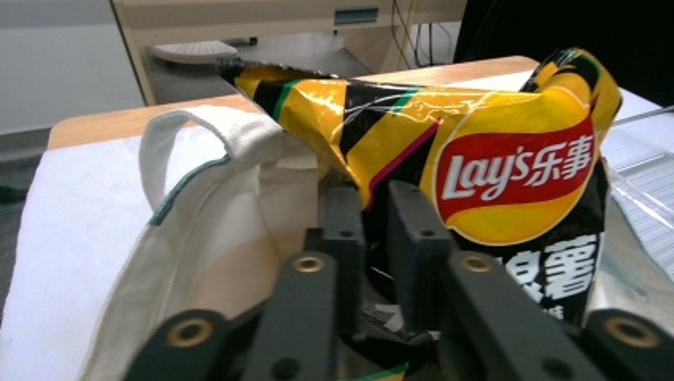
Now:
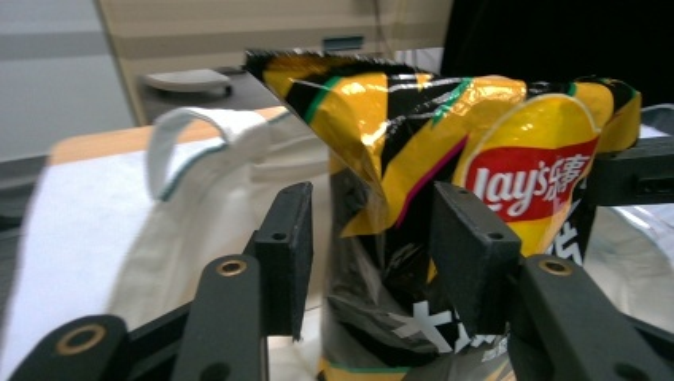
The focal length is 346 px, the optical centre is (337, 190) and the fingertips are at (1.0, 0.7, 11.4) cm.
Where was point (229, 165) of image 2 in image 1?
[233, 173]
